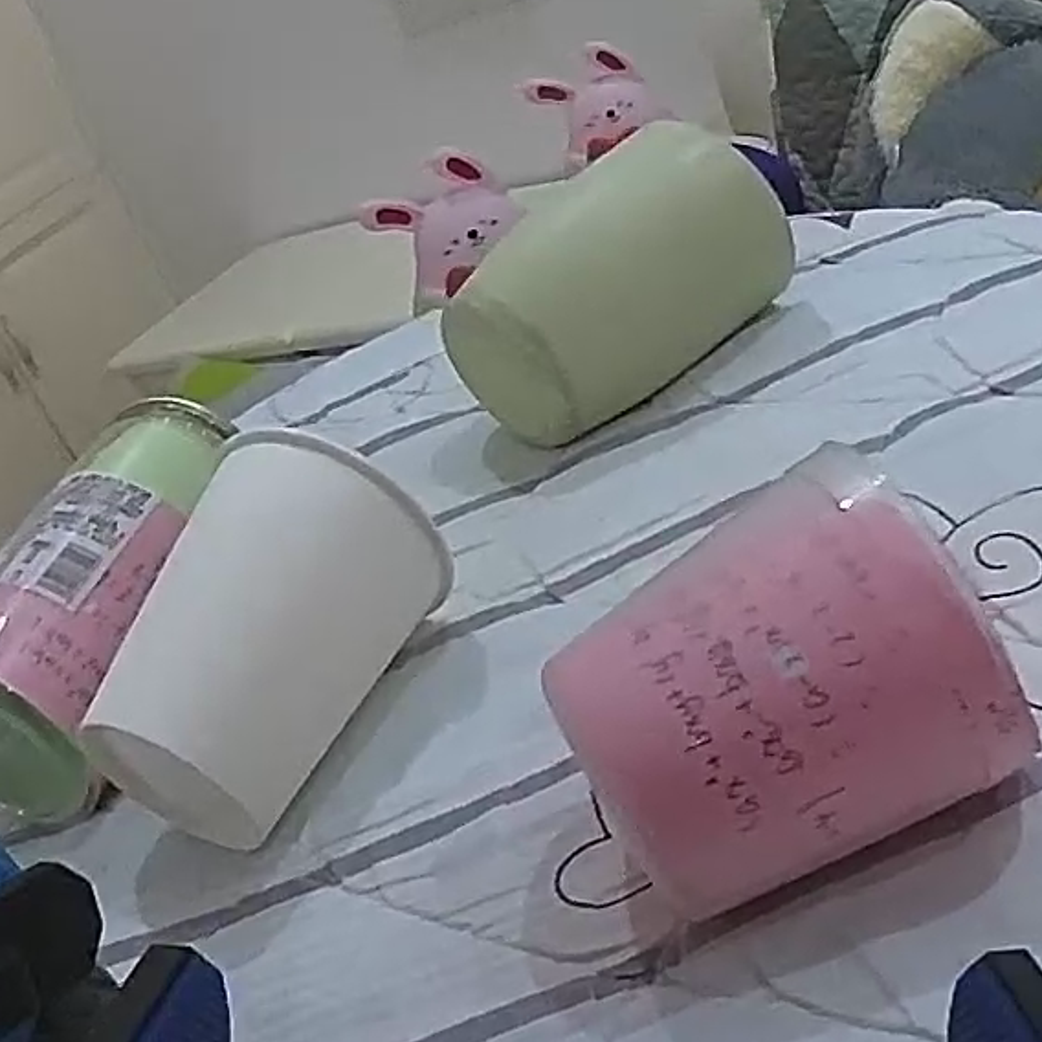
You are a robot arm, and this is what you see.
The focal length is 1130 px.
If the gripper traveled in a straight line from the camera to each object, which trip would be longer, the white cup near (303, 569) or the pink cup near (811, 677)?
=> the white cup
Suppose the white cup near (303, 569) and the pink cup near (811, 677) swapped spots. In the image, which side of the white cup near (303, 569) would the pink cup near (811, 677) then be on: left or right?
=> left
If the image is split into two equal columns numbered 0 and 1 from the right, which holds the pink cup near (811, 677), column 0 or column 1?
=> column 0
